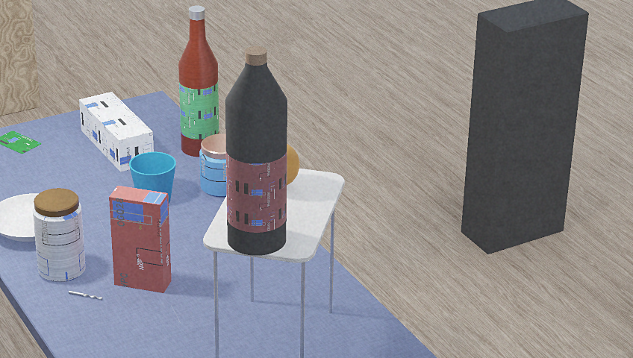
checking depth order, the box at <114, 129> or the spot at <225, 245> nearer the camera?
the spot at <225, 245>
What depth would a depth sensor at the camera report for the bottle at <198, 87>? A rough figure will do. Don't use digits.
two hundred ninety-one centimetres
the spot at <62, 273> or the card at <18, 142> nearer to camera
the spot at <62, 273>
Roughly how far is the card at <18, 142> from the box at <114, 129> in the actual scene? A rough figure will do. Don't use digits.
twenty-three centimetres
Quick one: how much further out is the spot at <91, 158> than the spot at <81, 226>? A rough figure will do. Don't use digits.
thirty-nine centimetres
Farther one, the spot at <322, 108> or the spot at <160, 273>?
the spot at <322, 108>
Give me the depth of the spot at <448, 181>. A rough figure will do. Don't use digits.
four hundred nineteen centimetres
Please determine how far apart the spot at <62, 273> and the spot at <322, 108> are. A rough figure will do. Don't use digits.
two hundred five centimetres
